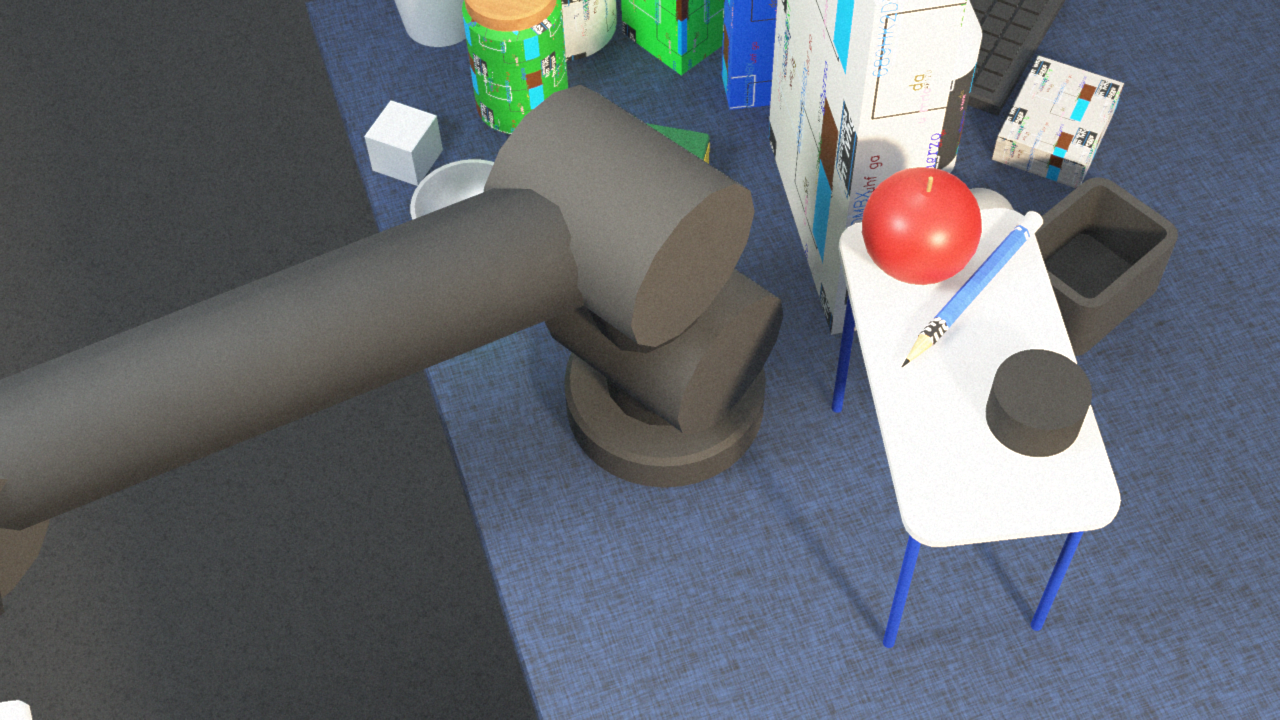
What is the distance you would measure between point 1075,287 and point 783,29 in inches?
10.85

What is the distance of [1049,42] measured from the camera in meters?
1.281

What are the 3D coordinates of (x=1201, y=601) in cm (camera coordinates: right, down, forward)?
(35.0, 15.1, 100.3)

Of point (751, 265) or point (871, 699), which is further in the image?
point (751, 265)

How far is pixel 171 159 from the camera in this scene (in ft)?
7.059

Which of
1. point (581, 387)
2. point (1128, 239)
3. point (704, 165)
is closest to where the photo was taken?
point (704, 165)

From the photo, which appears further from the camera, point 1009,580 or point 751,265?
point 751,265

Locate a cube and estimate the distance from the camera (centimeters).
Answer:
[404, 143], 118.1 centimeters

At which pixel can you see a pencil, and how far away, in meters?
(974,285), 0.919 meters

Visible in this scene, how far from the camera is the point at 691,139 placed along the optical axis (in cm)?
118.4

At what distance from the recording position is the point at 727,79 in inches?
48.70

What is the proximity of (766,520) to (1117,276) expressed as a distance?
322mm

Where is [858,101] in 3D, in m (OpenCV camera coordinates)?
(0.128, -0.151, 0.941)

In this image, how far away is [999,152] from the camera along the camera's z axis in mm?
1202

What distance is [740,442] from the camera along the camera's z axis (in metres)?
1.047

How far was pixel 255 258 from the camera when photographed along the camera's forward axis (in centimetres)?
205.3

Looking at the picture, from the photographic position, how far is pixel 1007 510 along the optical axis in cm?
84.7

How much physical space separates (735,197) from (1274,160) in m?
0.557

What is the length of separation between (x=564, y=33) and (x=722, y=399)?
1.251 ft
